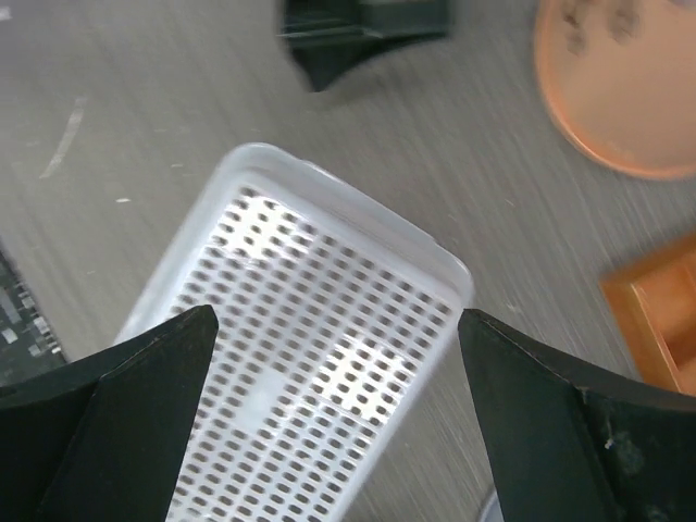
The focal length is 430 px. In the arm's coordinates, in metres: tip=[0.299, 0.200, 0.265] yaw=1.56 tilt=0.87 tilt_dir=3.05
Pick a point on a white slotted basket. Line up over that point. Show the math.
White slotted basket: pixel (337, 299)
Where the gripper would land: (314, 282)
Offset right in the picture ≈ 0.021 m
Offset up in the picture ≈ -0.017 m
Picture right, in the arm's axes = (cos(yaw), sin(yaw)) = (cos(1.56), sin(1.56)) = (0.011, 1.000)
Picture up, in the arm's axes = (-sin(yaw), cos(yaw)) = (-1.000, 0.011)
Move = offset right * picture right + offset up * picture up = 0.021 * (0.011, 1.000) + (-0.017) * (-1.000, 0.011) = (0.017, 0.021) m
Target = tip + move = (0.299, 0.200) + (0.017, 0.021) = (0.316, 0.221) m
Length of the move = sqrt(0.017^2 + 0.021^2) = 0.027 m
Lined up before the move (within 0.02 m)? 0.027 >= 0.02, so no
